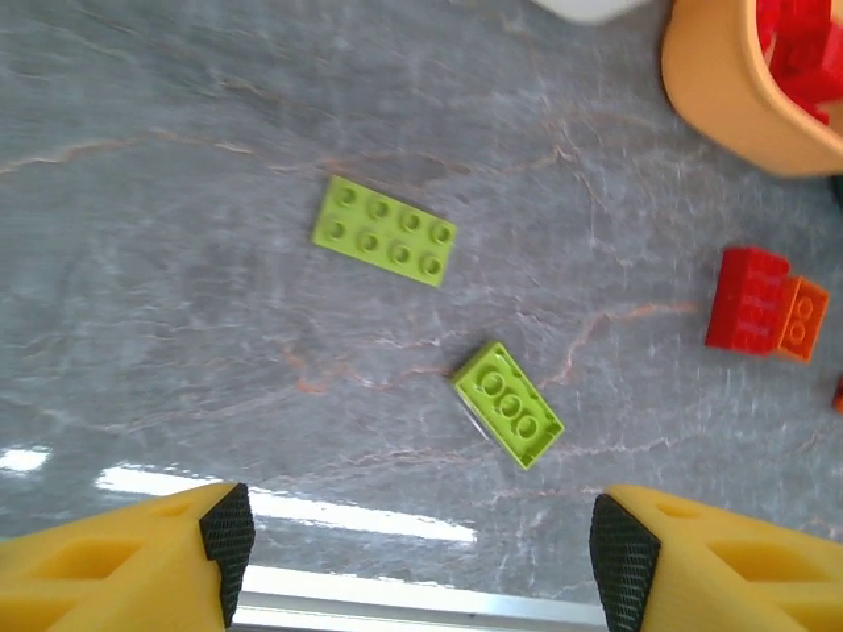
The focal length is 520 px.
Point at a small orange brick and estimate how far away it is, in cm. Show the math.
Location: (800, 316)
Edges: (791, 358), (809, 282)
Apparent size = √((809 − 791)² + (358 − 282)²) = 78 px
Actual size ≈ 4.9 cm
Depth = focal length × actual size ÷ apparent size = 520 × 4.9 ÷ 78 = 32.7 cm
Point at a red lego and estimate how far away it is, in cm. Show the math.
Location: (751, 283)
Edges: (738, 350), (759, 248)
Apparent size = √((759 − 738)² + (350 − 248)²) = 104 px
Actual size ≈ 6.3 cm
Depth = focal length × actual size ÷ apparent size = 520 × 6.3 ÷ 104 = 31.5 cm
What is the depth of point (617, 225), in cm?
29.6
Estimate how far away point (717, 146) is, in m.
0.319
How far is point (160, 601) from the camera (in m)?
0.063
